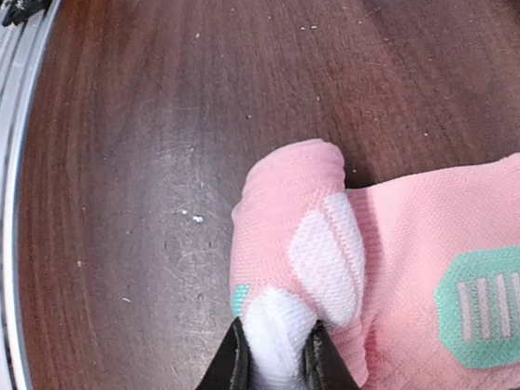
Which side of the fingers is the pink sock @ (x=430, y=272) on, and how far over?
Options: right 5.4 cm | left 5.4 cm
right 5.4 cm
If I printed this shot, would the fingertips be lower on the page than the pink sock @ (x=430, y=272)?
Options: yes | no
yes
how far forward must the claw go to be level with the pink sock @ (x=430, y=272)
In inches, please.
0.4 in
